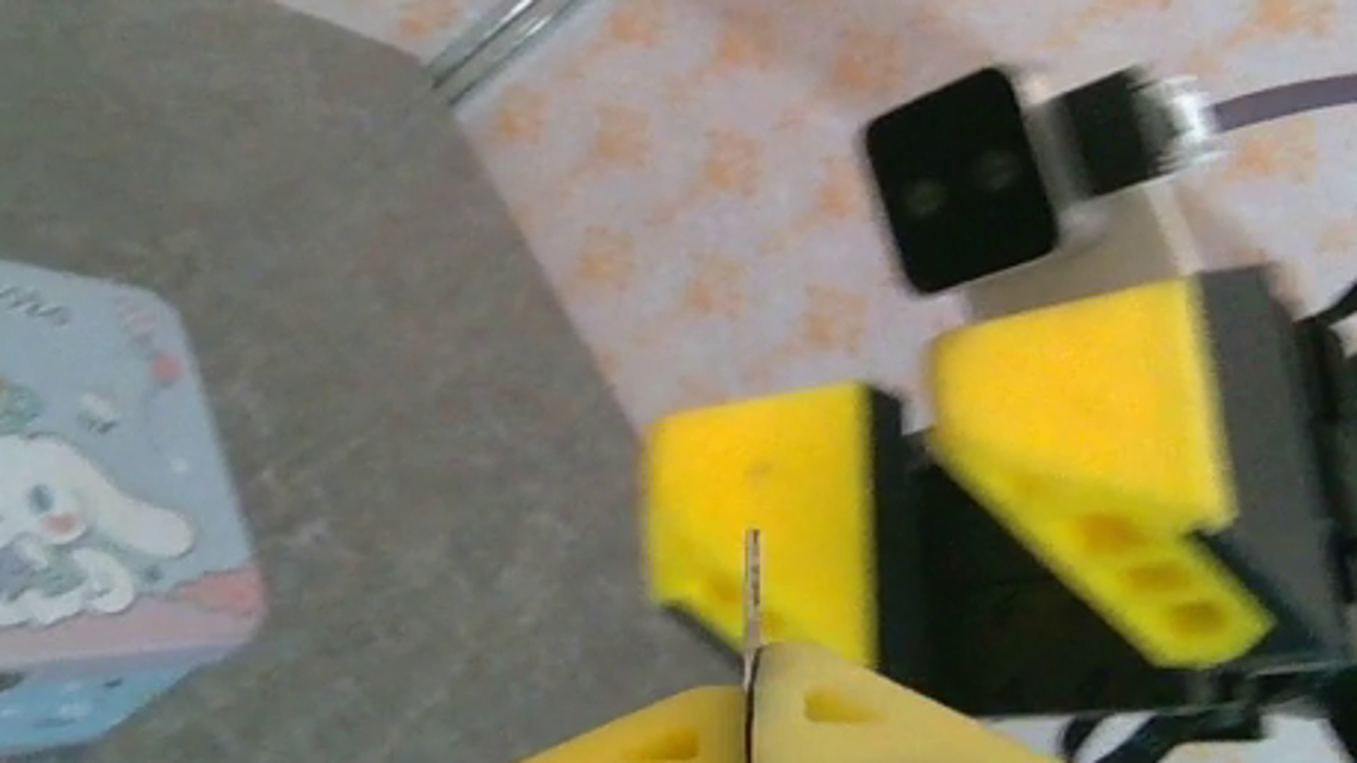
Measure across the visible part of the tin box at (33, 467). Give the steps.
Actual size ≈ 14.3 cm
Opposite edges: (33, 267), (33, 749)
Size in the image = 749 − 267 = 482 px
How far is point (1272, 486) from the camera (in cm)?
15.3
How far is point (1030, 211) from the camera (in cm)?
23.6
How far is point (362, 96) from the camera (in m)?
0.798
